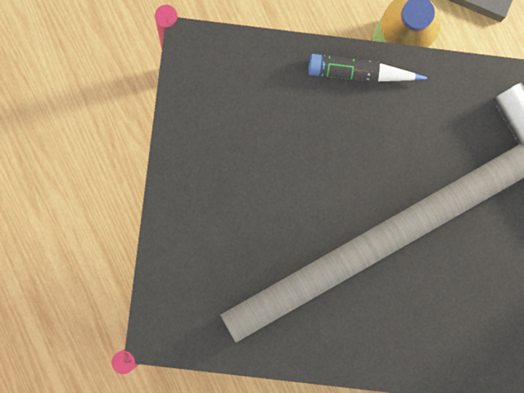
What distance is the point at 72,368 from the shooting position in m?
1.279

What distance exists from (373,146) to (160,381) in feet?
1.247

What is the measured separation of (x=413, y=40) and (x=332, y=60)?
0.198 meters

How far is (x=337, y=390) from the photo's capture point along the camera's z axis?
128.7 cm

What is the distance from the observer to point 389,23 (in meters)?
1.213

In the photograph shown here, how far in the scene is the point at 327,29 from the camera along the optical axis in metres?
1.318

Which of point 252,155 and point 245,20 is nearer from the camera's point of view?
point 252,155

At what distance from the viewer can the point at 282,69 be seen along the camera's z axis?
104.6cm

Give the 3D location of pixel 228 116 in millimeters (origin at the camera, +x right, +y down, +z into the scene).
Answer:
(-27, -65, 1041)

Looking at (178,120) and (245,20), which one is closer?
(178,120)

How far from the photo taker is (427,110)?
1.048 m

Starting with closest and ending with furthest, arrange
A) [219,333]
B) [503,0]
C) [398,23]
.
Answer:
[219,333] < [398,23] < [503,0]

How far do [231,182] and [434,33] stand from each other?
296 mm

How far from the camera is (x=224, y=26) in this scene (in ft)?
3.437

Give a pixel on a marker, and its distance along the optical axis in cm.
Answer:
(357, 70), 103.2 cm

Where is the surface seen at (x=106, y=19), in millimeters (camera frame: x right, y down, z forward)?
(-160, -181, 1310)

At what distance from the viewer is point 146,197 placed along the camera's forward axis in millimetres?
1033

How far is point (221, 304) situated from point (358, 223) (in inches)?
5.06
